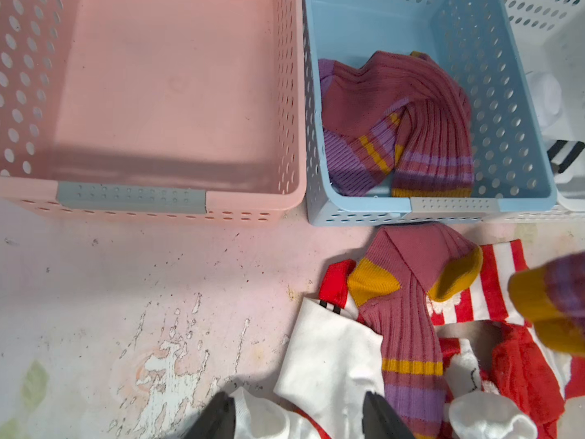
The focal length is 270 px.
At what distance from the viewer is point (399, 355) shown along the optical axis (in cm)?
23.0

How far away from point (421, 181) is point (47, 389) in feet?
1.173

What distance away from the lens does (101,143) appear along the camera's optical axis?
0.253 meters

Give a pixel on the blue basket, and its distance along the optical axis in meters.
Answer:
[509,104], 0.270 meters

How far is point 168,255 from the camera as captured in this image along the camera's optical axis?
238mm

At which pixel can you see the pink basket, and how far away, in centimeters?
(129, 197), 16.4 centimeters

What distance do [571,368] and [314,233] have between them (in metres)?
0.300

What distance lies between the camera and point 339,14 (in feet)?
1.133

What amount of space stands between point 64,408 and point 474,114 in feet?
1.479

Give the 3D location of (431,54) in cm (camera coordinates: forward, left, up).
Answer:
(36.0, -17.9, 19.6)

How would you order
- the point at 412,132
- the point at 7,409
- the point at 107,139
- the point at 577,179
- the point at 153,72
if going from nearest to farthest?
the point at 7,409 → the point at 107,139 → the point at 153,72 → the point at 412,132 → the point at 577,179

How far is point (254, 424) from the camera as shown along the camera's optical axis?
192 millimetres

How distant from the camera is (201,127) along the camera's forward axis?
0.904ft

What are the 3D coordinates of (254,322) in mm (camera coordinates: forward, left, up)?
(235, 32, -85)

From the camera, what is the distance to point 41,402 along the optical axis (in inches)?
7.63

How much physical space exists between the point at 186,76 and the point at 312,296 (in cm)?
24.0

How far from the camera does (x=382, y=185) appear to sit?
11.72 inches

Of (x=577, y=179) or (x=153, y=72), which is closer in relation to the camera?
(x=153, y=72)

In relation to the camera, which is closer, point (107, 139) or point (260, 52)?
point (107, 139)
